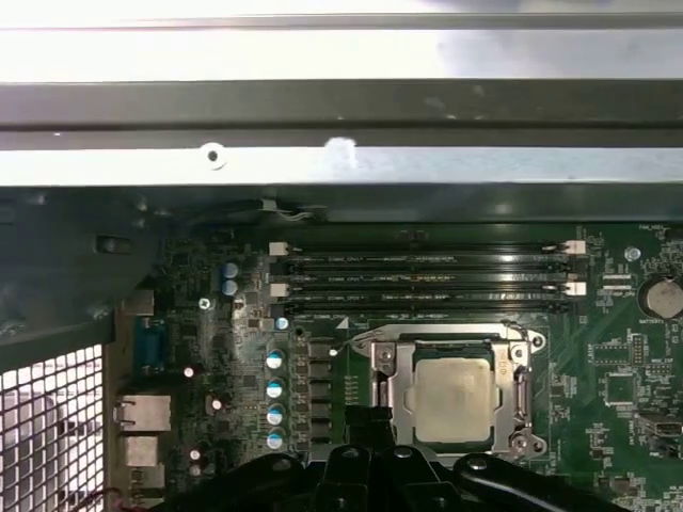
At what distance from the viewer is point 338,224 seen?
0.224 meters

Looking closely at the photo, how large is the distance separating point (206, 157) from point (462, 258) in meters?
0.173

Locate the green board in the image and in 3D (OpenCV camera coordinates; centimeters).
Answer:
(619, 372), at (15.0, 6.0, 22.4)

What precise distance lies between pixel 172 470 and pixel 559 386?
8.20 inches

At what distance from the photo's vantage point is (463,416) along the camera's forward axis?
21.5 cm

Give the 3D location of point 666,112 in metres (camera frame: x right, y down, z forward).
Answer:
(0.059, -0.027, 0.075)

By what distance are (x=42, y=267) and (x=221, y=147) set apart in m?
0.074

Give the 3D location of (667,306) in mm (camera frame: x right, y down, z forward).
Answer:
(171, 24, 218)

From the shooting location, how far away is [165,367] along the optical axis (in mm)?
223

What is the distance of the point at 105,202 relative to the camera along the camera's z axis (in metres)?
0.137

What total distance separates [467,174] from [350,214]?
5.74 inches

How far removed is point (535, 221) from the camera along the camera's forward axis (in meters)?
0.222

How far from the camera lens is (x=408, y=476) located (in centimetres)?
10.1

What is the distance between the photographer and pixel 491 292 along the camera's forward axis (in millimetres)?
222

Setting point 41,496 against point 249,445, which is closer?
point 41,496

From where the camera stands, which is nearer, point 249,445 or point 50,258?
point 50,258

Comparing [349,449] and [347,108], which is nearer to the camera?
[347,108]

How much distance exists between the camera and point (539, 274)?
0.221m

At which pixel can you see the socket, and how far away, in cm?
[381, 368], 21.9 cm
